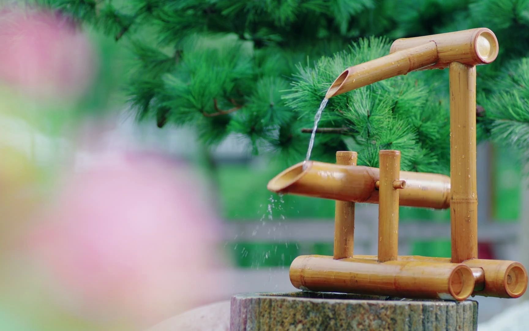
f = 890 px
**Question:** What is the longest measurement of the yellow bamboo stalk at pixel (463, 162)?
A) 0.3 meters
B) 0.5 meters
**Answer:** A

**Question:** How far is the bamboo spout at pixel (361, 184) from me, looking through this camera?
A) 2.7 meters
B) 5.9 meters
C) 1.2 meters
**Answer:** C

